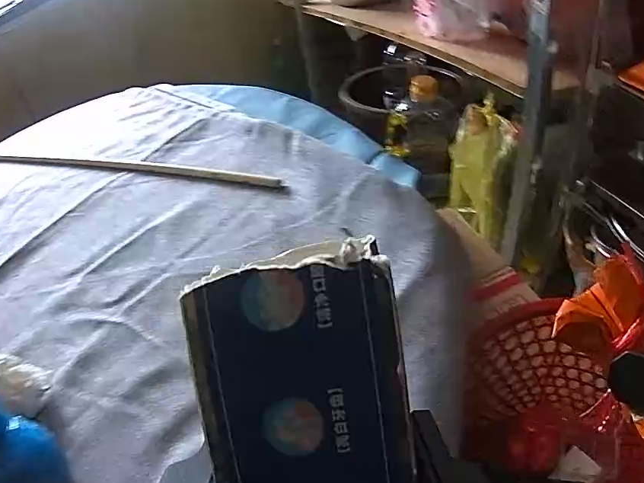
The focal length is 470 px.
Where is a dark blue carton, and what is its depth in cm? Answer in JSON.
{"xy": [305, 436], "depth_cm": 8.5}
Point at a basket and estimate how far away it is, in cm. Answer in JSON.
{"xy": [541, 382], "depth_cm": 39.0}
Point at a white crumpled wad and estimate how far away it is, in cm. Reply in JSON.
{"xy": [20, 382], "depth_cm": 26.7}
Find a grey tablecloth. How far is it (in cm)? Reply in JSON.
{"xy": [107, 268], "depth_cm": 36.2}
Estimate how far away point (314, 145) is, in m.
0.39
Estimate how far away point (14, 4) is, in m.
1.03
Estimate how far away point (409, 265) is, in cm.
30.2
